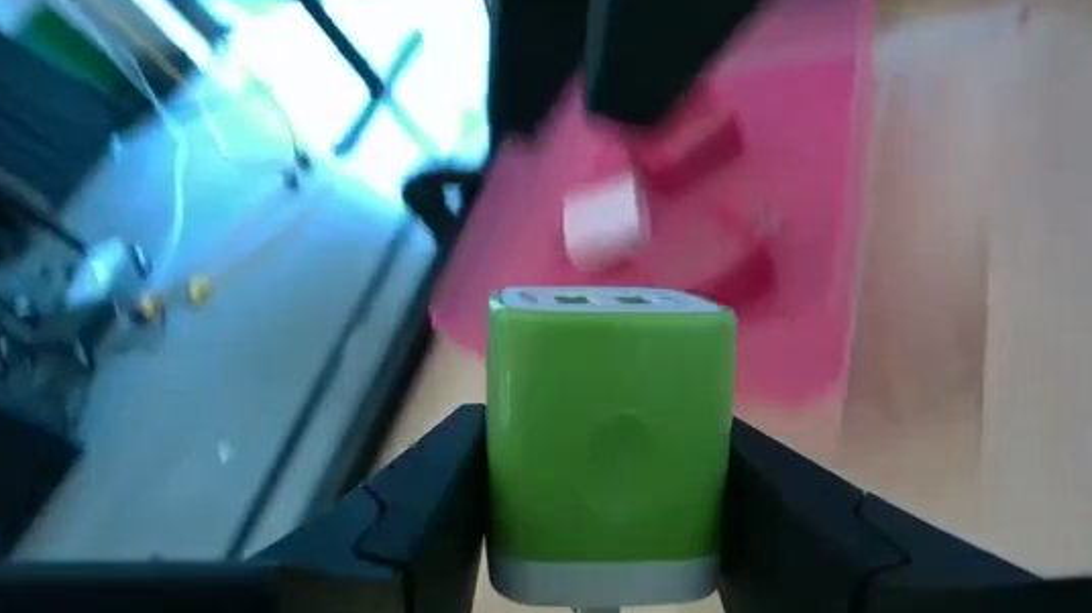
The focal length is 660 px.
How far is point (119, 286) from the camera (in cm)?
284.8
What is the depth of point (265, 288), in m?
2.364
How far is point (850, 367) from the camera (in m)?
0.277
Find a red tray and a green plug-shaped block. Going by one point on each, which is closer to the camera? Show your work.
Red tray: pixel (797, 233), depth: about 32.9 cm
Green plug-shaped block: pixel (608, 406), depth: about 8.3 cm
Compare the depths: 8.3 < 32.9
Answer: green plug-shaped block
